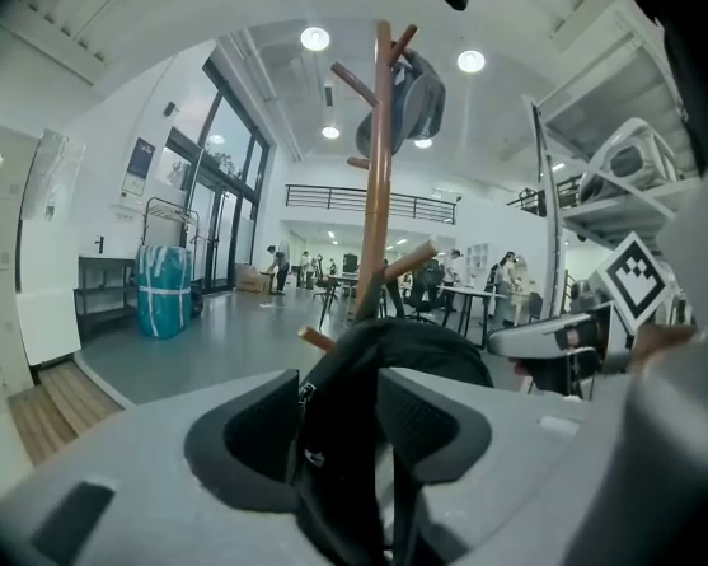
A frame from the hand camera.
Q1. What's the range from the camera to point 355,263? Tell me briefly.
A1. From the viewpoint of this photo, point 355,263 is 4491mm away.

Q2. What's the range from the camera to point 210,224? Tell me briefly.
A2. From the viewpoint of this photo, point 210,224 is 3167mm away.

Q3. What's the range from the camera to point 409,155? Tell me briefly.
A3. From the viewpoint of this photo, point 409,155 is 5235mm away.

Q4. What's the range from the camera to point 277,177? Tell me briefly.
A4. From the viewpoint of this photo, point 277,177 is 5142mm away.

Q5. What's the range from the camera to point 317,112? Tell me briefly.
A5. From the viewpoint of this photo, point 317,112 is 3932mm away.

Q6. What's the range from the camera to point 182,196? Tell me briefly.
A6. From the viewpoint of this photo, point 182,196 is 2268mm away.

